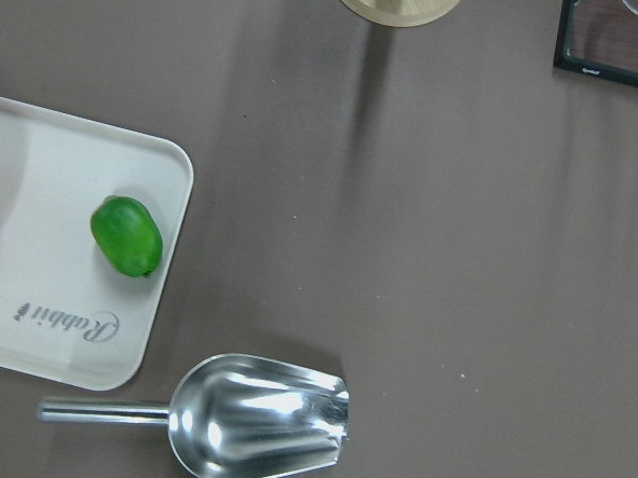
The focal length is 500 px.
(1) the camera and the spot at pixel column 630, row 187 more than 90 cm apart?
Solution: nope
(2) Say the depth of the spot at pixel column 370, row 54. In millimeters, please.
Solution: ~477 mm
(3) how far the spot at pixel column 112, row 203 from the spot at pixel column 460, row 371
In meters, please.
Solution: ~0.326 m
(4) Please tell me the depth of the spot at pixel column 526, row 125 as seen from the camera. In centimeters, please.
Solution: ~47.7 cm
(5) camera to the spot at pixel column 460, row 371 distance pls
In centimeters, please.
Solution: ~43.8 cm
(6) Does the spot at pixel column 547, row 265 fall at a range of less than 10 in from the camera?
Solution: nope
